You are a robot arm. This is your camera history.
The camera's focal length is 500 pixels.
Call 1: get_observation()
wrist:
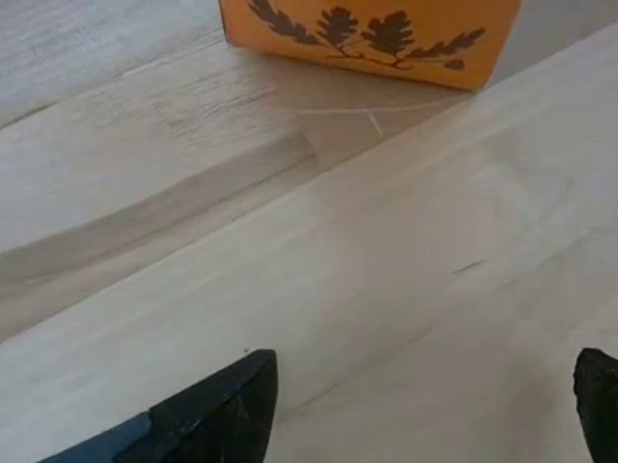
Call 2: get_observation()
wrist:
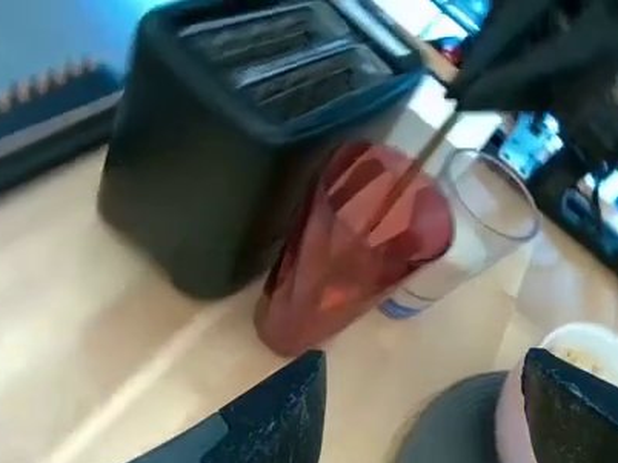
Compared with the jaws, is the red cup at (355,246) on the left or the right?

left

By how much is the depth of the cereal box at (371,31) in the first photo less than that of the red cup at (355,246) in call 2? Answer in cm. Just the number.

16

